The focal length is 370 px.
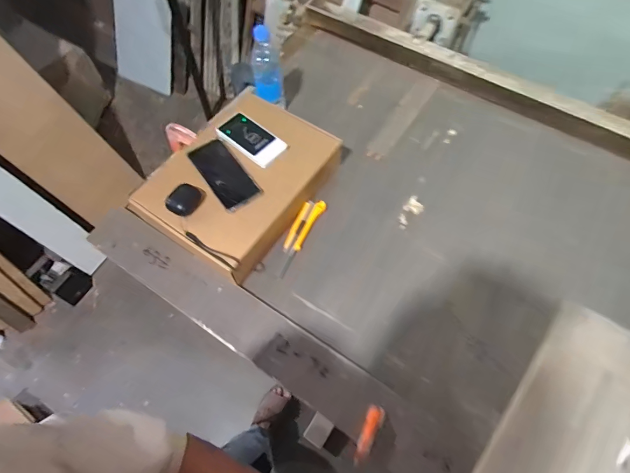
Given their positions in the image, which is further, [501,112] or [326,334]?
[501,112]

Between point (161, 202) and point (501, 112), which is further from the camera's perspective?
point (501, 112)

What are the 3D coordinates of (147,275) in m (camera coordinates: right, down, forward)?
(-0.330, 0.076, 0.731)

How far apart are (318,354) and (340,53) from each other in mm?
805

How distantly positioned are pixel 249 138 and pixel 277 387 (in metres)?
0.928

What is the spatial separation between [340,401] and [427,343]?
0.592 feet

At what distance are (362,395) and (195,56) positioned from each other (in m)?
1.825

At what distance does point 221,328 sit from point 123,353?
938 mm

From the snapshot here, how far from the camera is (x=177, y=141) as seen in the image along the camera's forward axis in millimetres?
880

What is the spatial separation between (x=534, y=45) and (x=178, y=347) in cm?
183.2

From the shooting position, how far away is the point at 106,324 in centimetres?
138.0

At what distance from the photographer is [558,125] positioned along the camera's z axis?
89.2 centimetres

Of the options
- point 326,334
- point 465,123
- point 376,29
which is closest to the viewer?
point 326,334

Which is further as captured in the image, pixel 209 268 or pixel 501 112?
pixel 501 112

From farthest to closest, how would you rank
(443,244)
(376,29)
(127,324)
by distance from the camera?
1. (127,324)
2. (376,29)
3. (443,244)

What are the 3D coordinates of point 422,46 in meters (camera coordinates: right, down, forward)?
(0.299, -0.525, 1.027)

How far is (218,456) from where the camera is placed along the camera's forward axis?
367 mm

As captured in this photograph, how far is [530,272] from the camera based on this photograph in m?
0.707

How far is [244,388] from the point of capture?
1.452m

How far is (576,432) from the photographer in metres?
0.377

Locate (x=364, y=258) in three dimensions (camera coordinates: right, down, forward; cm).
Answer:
(9.8, 4.4, 73.6)

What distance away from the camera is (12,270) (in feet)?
4.386

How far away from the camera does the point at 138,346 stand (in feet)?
4.647
